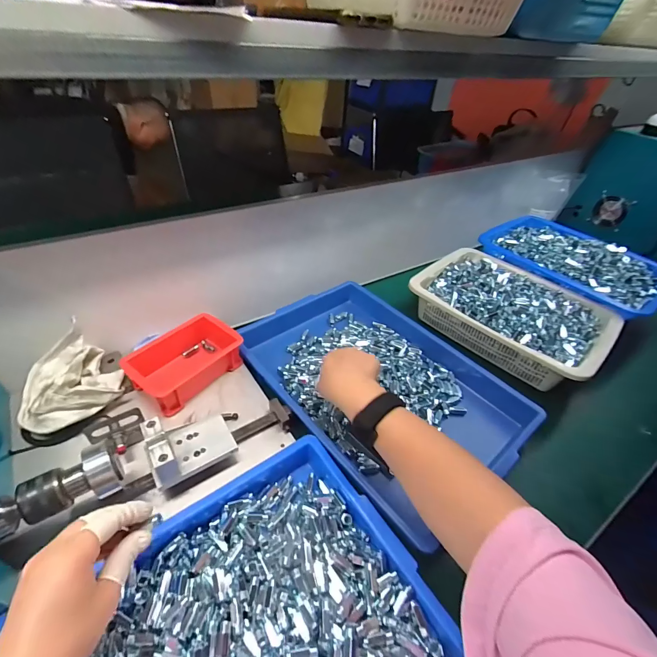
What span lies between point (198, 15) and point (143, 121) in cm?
156.9

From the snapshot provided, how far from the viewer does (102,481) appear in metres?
0.340

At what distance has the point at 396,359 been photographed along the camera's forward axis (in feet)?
2.003

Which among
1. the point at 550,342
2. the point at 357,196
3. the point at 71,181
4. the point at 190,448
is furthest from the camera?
the point at 71,181

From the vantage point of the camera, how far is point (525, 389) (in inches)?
24.86

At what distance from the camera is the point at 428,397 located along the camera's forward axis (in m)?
0.549

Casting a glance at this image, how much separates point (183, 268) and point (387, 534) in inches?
22.47

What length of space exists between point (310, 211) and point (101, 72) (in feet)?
1.361

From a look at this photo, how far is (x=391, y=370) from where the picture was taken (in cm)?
58.0

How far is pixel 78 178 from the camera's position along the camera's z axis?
104.3 cm

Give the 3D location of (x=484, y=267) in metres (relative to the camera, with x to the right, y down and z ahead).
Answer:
(0.331, -0.130, 0.744)

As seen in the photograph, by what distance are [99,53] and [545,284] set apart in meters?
0.763

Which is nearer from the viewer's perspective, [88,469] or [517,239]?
[88,469]

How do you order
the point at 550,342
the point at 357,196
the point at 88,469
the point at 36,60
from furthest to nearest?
the point at 357,196 > the point at 550,342 > the point at 88,469 > the point at 36,60

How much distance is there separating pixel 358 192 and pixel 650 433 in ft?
2.053

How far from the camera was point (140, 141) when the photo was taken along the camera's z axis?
1.607 meters

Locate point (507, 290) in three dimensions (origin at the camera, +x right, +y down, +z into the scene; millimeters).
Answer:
(333, -71, 654)

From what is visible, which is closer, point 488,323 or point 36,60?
point 36,60

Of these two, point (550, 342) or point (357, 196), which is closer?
point (550, 342)

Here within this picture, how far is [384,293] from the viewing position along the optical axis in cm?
78.1

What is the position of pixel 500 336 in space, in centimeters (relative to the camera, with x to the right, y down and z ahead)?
(28.6, 1.3, 58.4)

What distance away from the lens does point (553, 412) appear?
0.584 metres

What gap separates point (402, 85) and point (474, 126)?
1.818 ft
